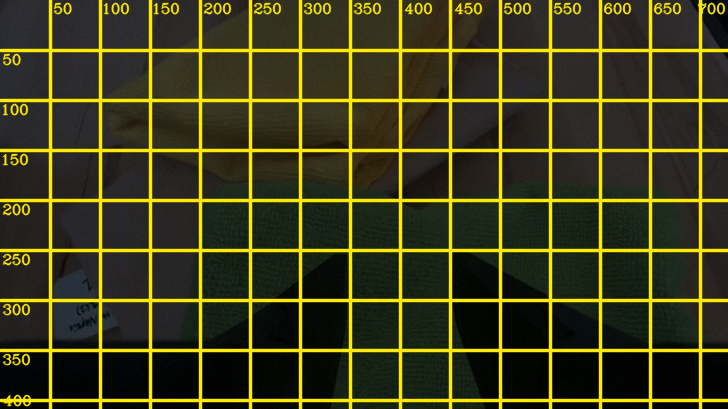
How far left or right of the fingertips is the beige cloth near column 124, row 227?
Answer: 0.149m left.
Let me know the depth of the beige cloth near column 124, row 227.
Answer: Roughly 0.209m.
